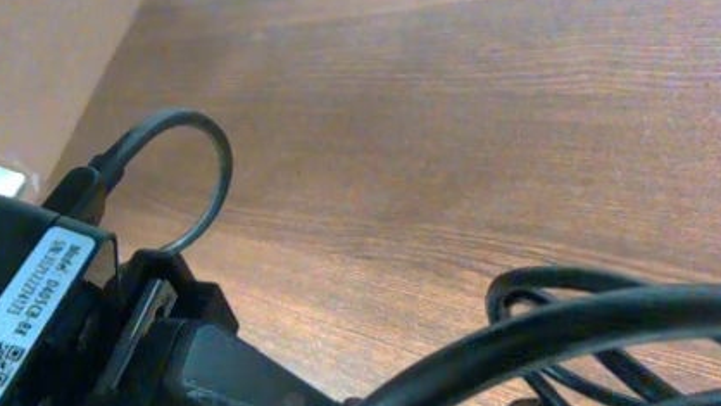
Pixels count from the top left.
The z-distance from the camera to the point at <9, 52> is 32 inches.
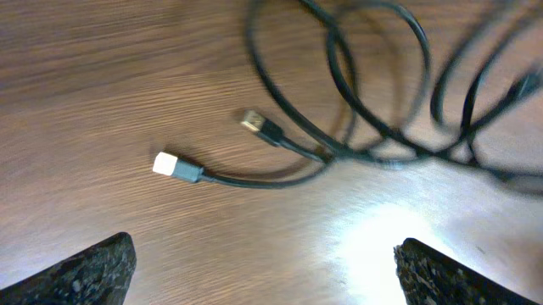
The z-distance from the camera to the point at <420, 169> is 10 inches.
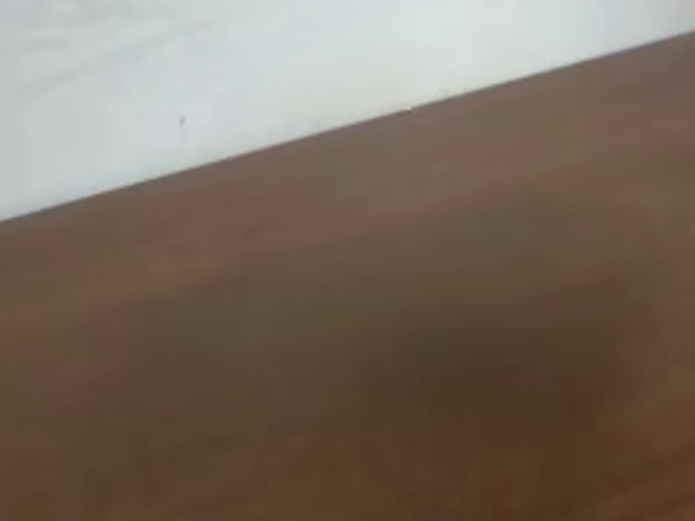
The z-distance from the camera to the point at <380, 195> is 22 inches.
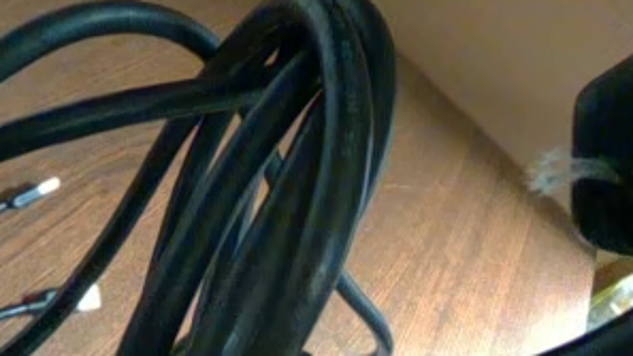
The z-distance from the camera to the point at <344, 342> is 19 inches.
